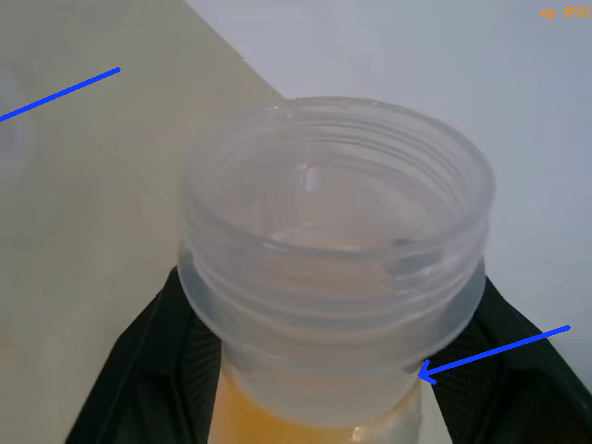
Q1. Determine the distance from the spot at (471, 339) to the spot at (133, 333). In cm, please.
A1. 6.4 cm

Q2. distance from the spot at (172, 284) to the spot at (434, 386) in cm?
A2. 5.8 cm

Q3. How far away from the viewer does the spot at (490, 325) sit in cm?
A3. 6.4 cm

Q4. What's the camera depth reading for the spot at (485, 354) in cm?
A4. 6.3 cm

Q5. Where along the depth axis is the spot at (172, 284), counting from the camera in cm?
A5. 7.4 cm

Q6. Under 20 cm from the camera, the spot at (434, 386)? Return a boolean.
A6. true

